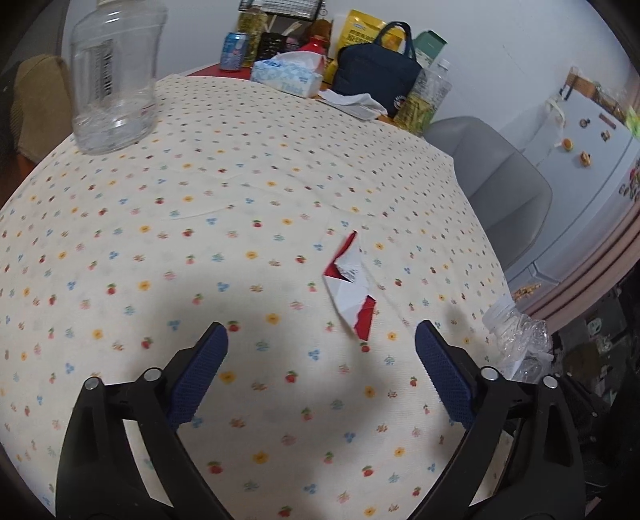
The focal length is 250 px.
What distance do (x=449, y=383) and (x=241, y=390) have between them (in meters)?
0.10

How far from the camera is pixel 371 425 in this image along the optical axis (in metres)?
0.13

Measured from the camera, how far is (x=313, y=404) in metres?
0.12

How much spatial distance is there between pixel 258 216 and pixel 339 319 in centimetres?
10.6

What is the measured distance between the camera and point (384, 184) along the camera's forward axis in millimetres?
307

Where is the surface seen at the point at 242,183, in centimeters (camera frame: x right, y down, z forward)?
(-7.3, -6.8, 21.6)

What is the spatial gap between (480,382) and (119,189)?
278 mm

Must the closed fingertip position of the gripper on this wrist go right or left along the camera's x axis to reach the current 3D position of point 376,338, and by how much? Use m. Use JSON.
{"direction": "right", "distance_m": 0.041}

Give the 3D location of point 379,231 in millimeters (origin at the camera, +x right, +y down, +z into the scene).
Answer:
(60, -25, 239)

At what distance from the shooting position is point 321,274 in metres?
0.18

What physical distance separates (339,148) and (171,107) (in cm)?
27.0

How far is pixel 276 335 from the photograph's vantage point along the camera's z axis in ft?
0.48

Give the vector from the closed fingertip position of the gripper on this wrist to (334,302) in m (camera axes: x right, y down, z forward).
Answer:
(0.011, -0.002, 0.043)

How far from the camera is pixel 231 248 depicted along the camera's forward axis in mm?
171

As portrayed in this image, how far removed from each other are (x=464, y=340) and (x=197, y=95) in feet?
1.69

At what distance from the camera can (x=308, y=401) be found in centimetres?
12.6

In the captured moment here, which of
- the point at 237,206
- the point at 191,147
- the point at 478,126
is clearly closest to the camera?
the point at 237,206

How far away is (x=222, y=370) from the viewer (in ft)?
0.40

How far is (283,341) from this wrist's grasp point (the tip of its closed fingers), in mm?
31

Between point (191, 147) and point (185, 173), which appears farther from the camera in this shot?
point (191, 147)

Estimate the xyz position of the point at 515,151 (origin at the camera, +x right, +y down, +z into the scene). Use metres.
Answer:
(0.606, -0.324, 0.531)

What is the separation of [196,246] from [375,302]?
139mm

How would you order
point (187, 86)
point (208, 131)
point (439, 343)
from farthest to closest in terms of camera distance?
1. point (187, 86)
2. point (208, 131)
3. point (439, 343)

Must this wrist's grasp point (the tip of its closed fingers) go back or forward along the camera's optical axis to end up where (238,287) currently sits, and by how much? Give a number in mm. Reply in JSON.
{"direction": "forward", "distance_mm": 25}

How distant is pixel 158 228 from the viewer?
0.518 ft

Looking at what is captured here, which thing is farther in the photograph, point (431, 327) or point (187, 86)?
point (187, 86)

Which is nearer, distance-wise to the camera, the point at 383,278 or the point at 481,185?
the point at 383,278
